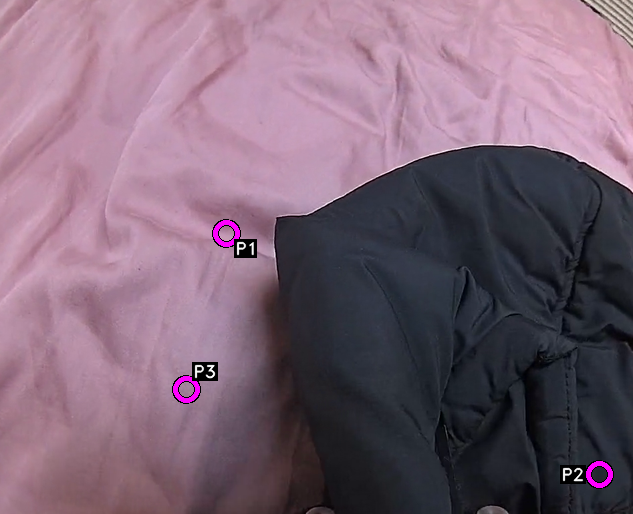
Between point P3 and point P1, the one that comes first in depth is point P3.
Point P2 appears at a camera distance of 0.115 meters.
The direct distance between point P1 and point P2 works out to 0.170 meters.
